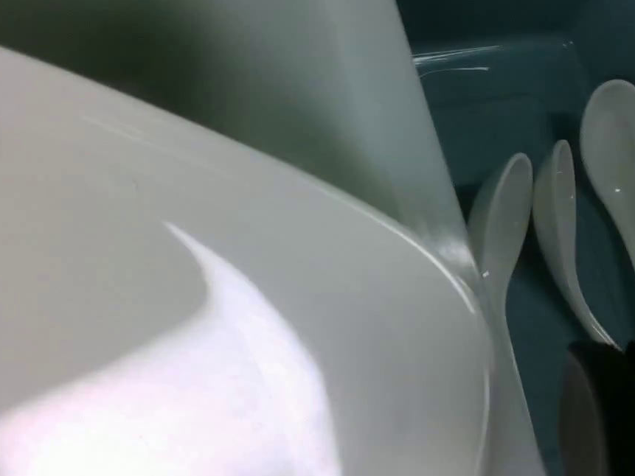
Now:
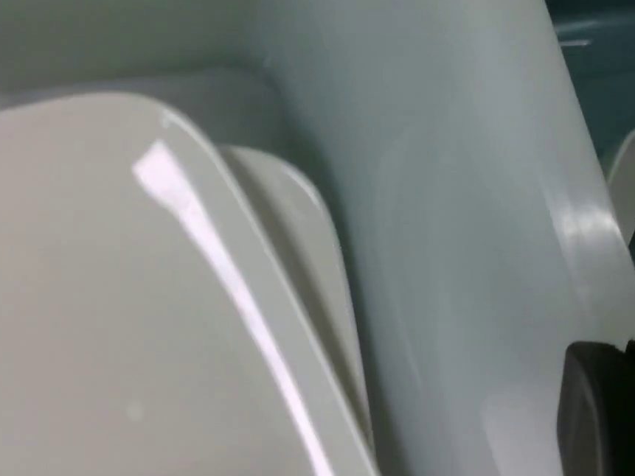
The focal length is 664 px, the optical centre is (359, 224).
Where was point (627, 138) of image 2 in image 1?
[510, 162]
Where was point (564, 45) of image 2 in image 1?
[455, 69]
